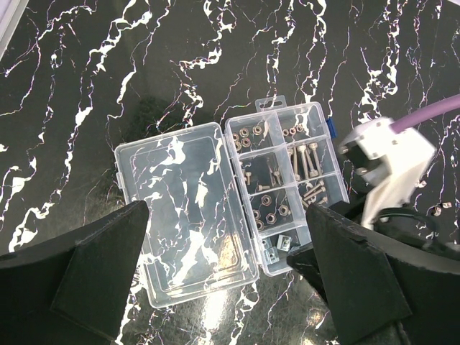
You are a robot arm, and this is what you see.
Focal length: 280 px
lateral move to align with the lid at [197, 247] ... 4 centimeters to the left.
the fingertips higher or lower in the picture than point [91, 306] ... Higher.
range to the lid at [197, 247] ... 36 centimeters.
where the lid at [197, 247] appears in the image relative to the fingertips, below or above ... Below.
